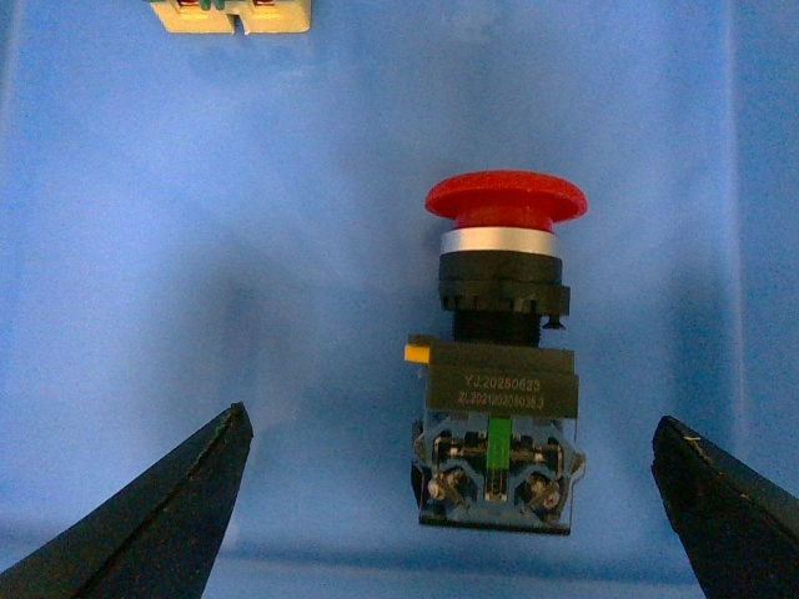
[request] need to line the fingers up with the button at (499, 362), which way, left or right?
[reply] right
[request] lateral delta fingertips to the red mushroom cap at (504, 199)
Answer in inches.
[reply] 0.5 inches to the right
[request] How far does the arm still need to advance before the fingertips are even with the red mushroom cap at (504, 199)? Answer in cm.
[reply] 2.4 centimeters
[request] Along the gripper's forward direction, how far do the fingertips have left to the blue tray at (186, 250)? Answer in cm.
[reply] 5.1 centimeters
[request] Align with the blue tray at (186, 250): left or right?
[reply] left
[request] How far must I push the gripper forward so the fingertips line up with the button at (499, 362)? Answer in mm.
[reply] 5 millimeters
